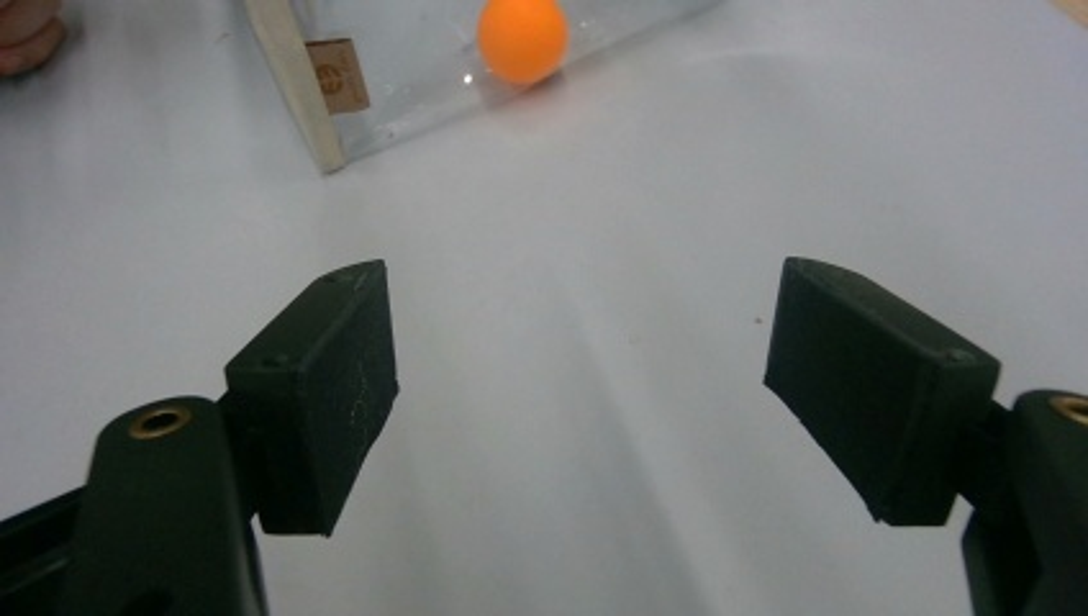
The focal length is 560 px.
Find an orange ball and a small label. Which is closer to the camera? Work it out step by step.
Orange ball: at (514, 47), depth ~ 23.9 cm
Small label: at (334, 57), depth ~ 21.4 cm
Comparison: 21.4 < 23.9
Closer to the camera: small label
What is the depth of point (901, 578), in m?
0.168
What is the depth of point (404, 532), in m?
0.188
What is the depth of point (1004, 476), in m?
0.067
